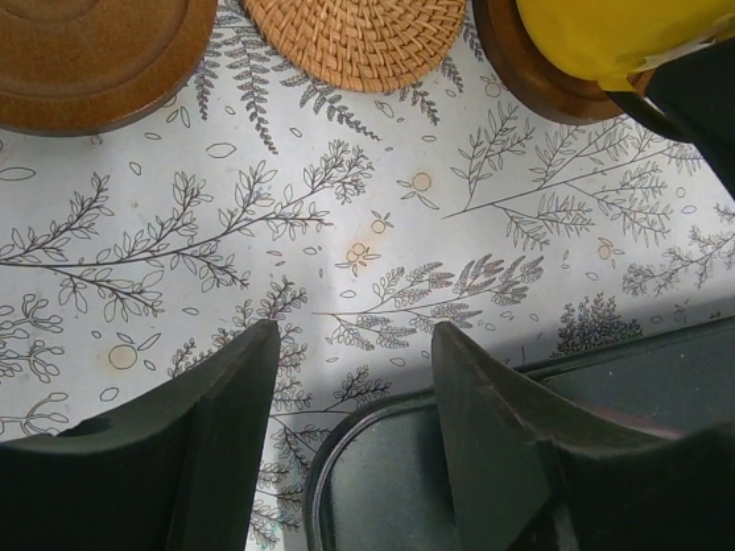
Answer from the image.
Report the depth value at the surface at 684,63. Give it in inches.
6.9
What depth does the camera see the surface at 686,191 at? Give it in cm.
27.5
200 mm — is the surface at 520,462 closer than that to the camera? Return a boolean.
true
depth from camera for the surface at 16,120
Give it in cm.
15.5
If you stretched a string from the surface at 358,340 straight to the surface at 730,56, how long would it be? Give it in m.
0.162
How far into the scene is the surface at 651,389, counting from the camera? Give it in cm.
27.2
